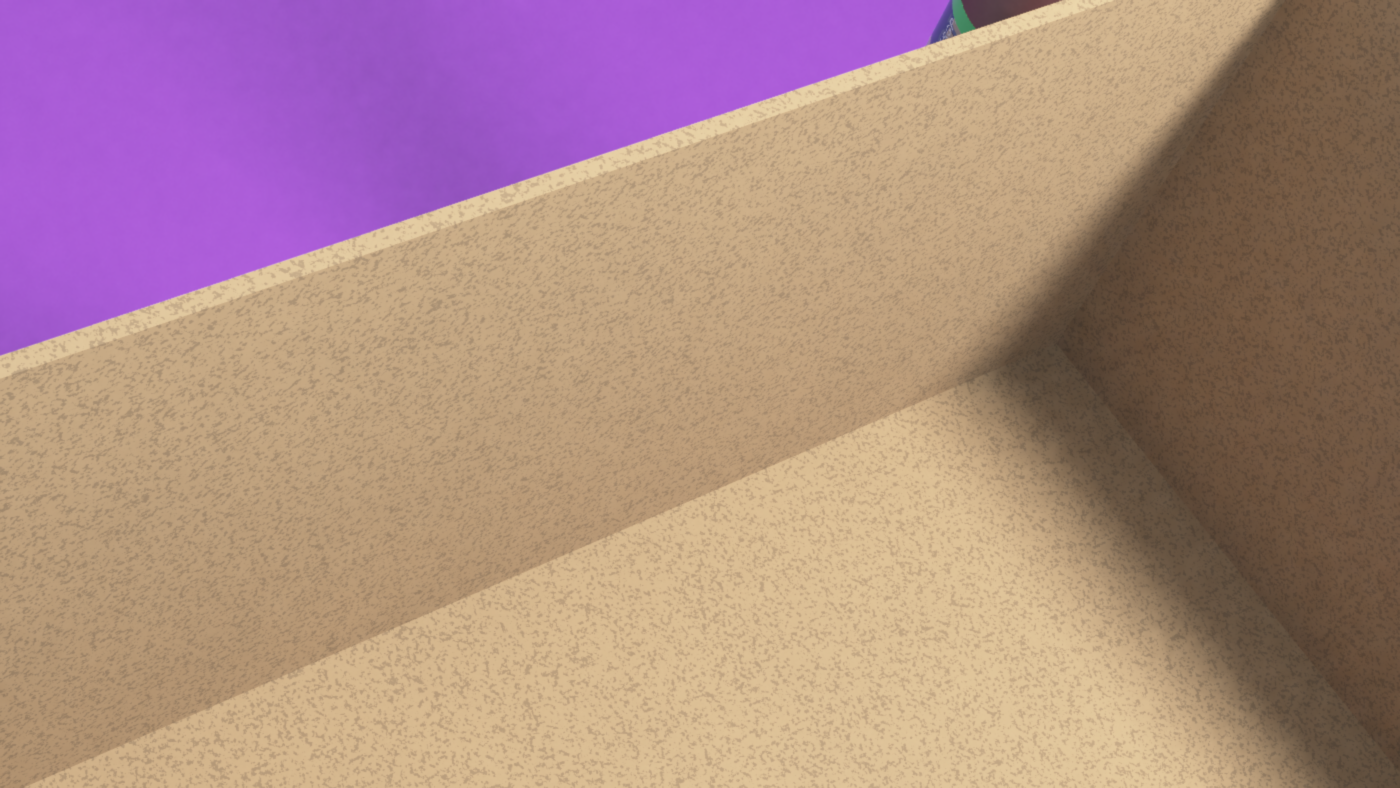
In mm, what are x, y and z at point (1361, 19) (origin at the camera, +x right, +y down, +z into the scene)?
(204, -115, 835)

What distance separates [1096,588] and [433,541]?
0.830 ft

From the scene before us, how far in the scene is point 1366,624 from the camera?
36.11 inches

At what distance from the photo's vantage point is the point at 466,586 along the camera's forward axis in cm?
84.9

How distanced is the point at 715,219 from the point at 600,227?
0.048m

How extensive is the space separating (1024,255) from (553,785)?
0.782ft

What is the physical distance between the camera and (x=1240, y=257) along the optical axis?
90.9cm

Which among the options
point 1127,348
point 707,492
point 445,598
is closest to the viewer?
point 445,598

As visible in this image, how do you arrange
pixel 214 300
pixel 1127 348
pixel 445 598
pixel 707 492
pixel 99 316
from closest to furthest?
pixel 214 300
pixel 445 598
pixel 707 492
pixel 1127 348
pixel 99 316

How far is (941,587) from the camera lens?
3.002 ft

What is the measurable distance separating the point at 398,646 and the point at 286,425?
16.5 centimetres

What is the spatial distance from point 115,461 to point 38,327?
1.216 metres

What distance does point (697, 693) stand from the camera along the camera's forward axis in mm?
861

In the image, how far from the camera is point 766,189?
2.442ft

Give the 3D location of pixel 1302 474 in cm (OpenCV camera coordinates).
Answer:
(20.4, 2.7, 91.8)

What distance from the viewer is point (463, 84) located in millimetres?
2075

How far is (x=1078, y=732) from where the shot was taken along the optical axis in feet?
2.941

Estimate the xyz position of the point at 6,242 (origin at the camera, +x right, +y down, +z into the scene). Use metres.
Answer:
(-0.476, -0.104, 1.861)

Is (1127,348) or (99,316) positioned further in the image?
(99,316)

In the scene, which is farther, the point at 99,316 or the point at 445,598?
the point at 99,316

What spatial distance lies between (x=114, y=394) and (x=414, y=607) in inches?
8.90

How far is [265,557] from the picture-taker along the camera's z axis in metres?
0.745

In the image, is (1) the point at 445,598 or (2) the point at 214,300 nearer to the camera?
(2) the point at 214,300
